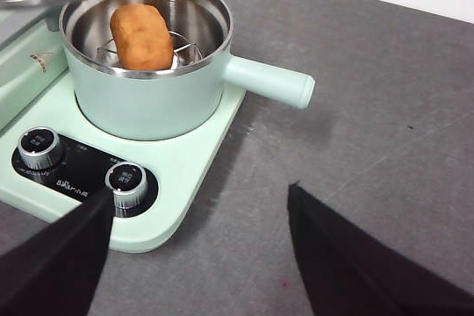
Q1. Lateral shift needed to align the end effector with the orange-brown potato seen at <140, 36>? Use a full sentence.
A1. The side offset from the fingertips to the orange-brown potato seen at <140, 36> works out to 5.4 cm left.

Q2. Lateral shift needed to align the end effector with the pot seen at <150, 92>? Use a full sentence.
A2. The side offset from the fingertips to the pot seen at <150, 92> works out to 4.3 cm left.

Q3. Could you estimate how far the orange-brown potato seen at <140, 36> is from the camera? Use a full sentence.
A3. As far as I can tell, the orange-brown potato seen at <140, 36> is 35.8 cm from the camera.

Q4. Is the pot seen at <150, 92> beyond where the jaws end up after a 40 cm advance along their pointing direction? (yes/no)
A4. no

